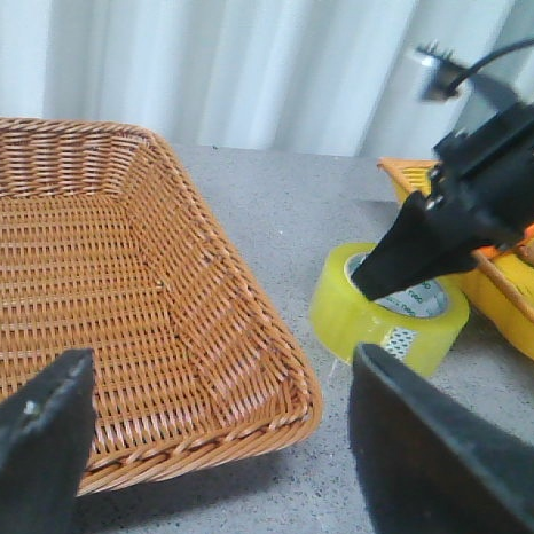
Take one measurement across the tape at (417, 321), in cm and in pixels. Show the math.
True span ≈ 10.0 cm
Edge pixels: (318, 283), (451, 344)
Span in pixels = sqrt((451 - 318)^2 + (344 - 283)^2) = 146 px
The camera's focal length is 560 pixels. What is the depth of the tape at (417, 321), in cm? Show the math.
Depth = focal length * true span / span in pixels = 560 * 10.0 / 146 = 38.4 cm
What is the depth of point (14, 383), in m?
0.312
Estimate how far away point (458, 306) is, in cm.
41.7
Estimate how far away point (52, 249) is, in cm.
41.4
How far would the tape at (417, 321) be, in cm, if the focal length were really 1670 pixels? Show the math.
Depth = focal length * true span / span in pixels = 1670 * 10.0 / 146 = 114.4 cm
